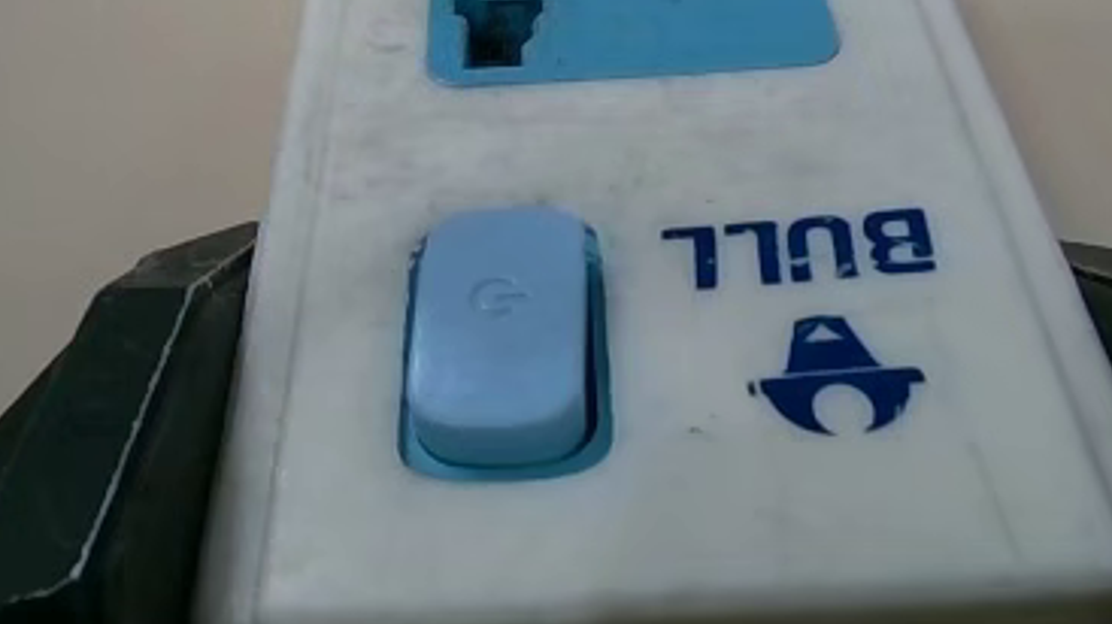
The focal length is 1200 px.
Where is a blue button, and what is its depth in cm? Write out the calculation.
Pixel: (495, 349)
Edge pixels: (499, 210), (499, 468)
Size in pixels = 468 - 210 = 258 px
Actual size ≈ 1.6 cm
Depth = focal length * actual size / size in pixels = 1200 * 1.6 / 258 = 7.4 cm
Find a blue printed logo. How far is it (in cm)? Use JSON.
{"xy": [825, 349], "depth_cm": 6.9}
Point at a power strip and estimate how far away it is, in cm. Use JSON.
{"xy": [686, 431], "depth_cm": 6.7}
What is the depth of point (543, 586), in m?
0.06
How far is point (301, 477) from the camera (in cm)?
6.6
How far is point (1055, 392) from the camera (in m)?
0.07
